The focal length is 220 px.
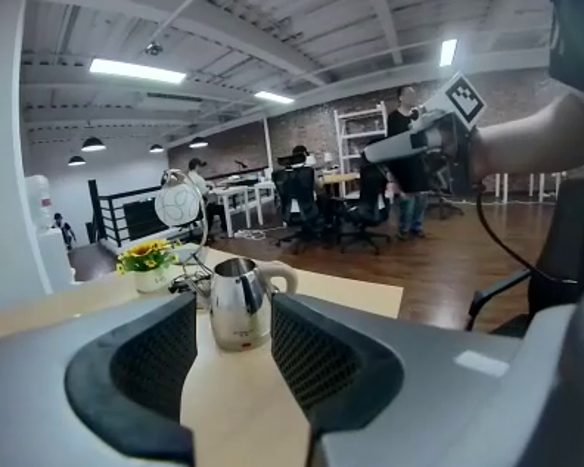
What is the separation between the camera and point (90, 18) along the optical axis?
95.6cm

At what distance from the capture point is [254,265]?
1.634ft

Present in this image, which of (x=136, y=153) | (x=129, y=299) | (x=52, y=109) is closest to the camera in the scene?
(x=129, y=299)

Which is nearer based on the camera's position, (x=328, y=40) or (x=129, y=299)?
(x=129, y=299)

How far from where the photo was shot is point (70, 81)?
5.184ft

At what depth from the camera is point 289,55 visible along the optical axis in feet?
9.328

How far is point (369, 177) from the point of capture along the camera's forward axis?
2326 millimetres

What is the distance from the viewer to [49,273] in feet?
3.447

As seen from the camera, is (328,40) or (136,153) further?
(136,153)

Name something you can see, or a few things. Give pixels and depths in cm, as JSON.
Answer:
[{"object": "teapot", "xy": [241, 304], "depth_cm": 45.2}]

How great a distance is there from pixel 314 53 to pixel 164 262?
13.988 ft

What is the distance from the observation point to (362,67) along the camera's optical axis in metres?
4.081

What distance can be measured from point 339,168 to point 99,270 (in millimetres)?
4976

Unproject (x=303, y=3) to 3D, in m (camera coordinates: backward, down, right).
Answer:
(-1.827, -2.616, 0.321)

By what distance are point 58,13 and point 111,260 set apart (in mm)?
3308

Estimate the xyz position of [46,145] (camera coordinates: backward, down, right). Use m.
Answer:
(-2.695, -1.747, -5.237)

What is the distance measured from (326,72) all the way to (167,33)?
3.535 metres

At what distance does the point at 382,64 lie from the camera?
391.9 centimetres
